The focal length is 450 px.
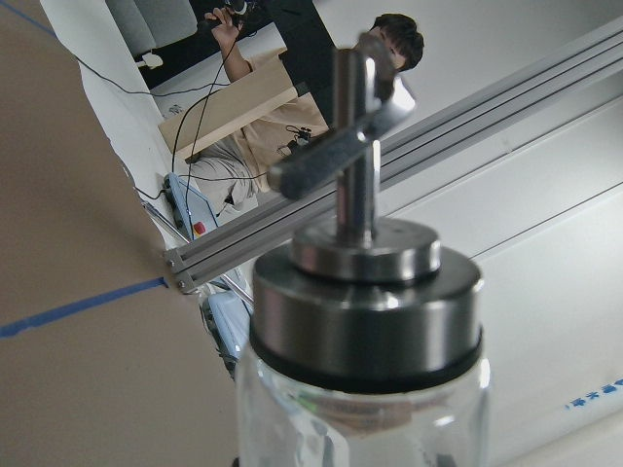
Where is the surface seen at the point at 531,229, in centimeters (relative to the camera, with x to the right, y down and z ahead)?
(120.8, -1.6, 248.0)

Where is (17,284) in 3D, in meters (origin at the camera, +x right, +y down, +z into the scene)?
(-0.240, 0.043, 0.364)

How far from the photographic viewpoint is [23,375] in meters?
0.33

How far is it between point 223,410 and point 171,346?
11.6 centimetres

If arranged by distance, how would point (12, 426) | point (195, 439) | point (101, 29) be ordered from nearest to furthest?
1. point (12, 426)
2. point (195, 439)
3. point (101, 29)

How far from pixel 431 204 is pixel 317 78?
1.45 m

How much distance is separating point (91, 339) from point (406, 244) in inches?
14.96

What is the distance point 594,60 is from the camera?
577 mm

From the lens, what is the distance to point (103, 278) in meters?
0.48

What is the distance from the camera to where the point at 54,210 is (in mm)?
458

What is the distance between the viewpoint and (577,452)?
2132mm

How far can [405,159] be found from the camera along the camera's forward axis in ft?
1.95

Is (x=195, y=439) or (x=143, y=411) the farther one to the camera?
(x=195, y=439)

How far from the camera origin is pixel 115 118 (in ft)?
3.30

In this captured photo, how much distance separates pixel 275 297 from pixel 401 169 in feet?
1.64

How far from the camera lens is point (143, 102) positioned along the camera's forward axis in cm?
125.3

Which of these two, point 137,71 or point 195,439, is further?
point 137,71

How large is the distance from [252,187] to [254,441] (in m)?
1.62

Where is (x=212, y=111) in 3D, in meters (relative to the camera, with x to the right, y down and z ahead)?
(-0.280, -0.339, 1.263)

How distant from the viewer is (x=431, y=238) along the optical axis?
0.13 metres

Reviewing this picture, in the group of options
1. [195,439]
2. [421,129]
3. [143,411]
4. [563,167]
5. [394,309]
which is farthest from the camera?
[563,167]

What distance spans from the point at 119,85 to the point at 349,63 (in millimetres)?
1173

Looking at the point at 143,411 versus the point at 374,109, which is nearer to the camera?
the point at 374,109
